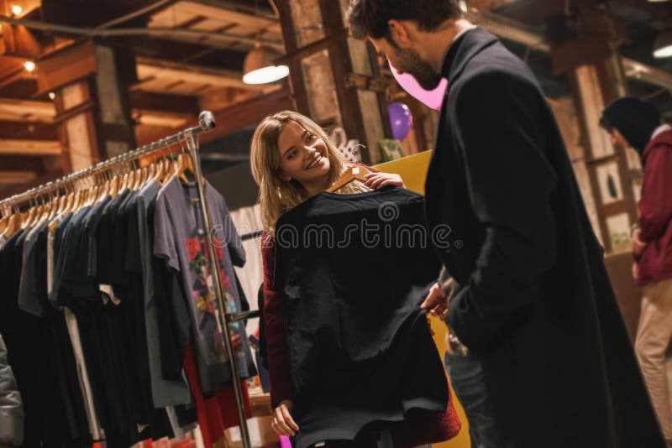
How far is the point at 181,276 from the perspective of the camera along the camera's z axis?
10.3ft

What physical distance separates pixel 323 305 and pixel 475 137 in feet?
3.18

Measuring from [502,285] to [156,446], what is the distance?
139 inches

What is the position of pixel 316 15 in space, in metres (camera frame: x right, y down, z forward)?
(-0.14, -1.45, 4.82)

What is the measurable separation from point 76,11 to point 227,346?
4615 millimetres

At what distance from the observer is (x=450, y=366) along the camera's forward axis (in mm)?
1681

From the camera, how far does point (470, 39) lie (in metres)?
1.50

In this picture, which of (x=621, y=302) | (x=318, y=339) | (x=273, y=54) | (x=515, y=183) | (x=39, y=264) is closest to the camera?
(x=515, y=183)

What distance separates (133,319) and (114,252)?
336 millimetres

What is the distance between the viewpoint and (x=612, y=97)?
8.54 meters

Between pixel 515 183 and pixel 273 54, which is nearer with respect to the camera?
pixel 515 183

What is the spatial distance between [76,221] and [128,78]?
13.3ft

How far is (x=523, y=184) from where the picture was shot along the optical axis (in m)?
1.29

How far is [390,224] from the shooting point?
2.19 meters

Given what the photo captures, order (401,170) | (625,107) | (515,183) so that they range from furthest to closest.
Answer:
1. (625,107)
2. (401,170)
3. (515,183)

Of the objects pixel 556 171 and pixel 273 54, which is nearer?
pixel 556 171

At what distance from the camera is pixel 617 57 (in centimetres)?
880

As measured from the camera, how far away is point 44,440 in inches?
138

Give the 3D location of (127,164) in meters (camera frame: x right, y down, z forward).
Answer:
(-1.05, -0.30, 3.48)

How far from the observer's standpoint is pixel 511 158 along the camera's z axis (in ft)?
4.27

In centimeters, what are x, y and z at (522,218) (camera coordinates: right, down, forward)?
(34, -1, 128)

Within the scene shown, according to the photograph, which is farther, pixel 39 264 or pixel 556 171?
pixel 39 264

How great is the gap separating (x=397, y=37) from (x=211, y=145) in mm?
10974
